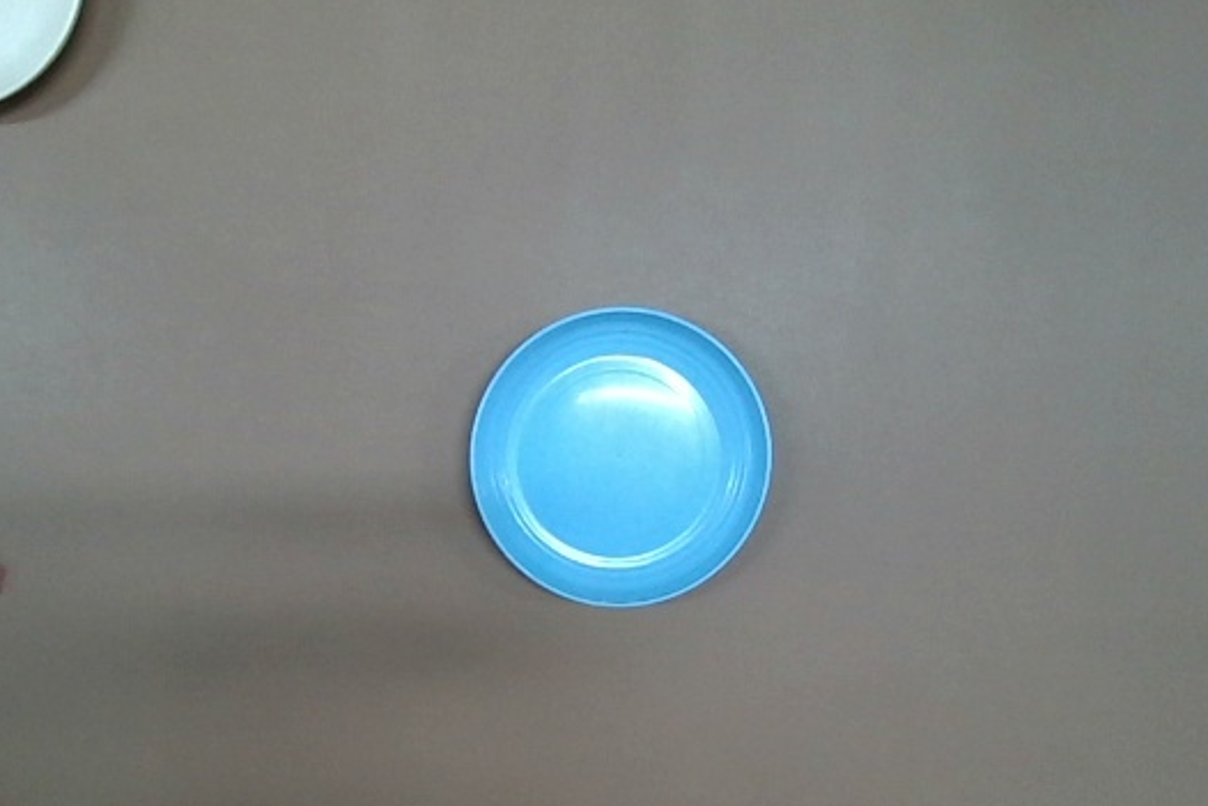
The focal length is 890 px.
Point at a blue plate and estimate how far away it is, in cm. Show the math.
Location: (621, 437)
Edge pixels: (471, 456), (770, 456)
Size in pixels = 770 - 471 = 299 px
Actual size ≈ 19.6 cm
Depth = focal length · actual size / size in pixels = 890 · 19.6 / 299 = 58.3 cm
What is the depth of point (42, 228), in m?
0.590
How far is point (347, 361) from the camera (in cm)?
60.1
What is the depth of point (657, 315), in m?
0.571
